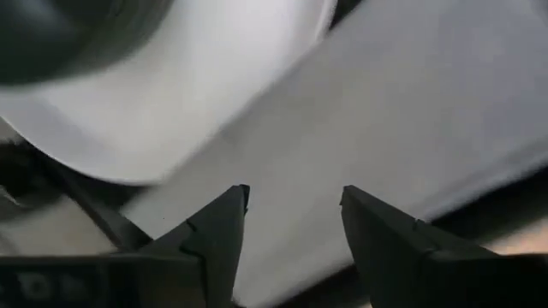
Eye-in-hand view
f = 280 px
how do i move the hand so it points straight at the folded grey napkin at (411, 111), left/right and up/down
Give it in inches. 2.5 in right; 1.0 in up
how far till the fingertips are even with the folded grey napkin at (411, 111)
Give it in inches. 2.1 in
